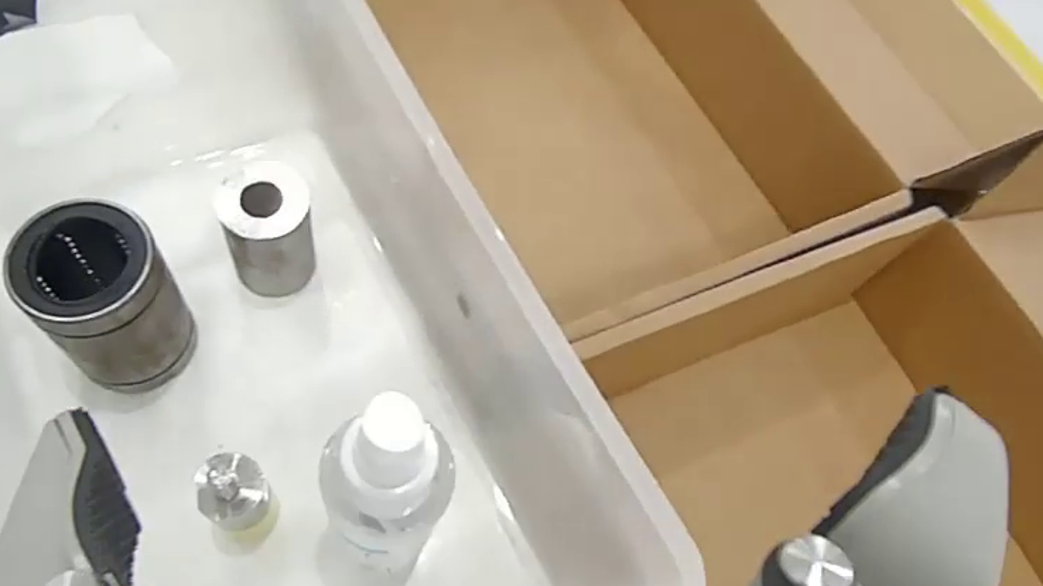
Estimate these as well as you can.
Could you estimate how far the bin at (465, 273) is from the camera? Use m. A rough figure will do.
0.25 m
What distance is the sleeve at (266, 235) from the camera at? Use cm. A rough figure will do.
27 cm
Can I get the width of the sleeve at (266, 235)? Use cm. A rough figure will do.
3 cm
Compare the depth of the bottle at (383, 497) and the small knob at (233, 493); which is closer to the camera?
the bottle
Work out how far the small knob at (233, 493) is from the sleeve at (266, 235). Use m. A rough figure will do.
0.10 m
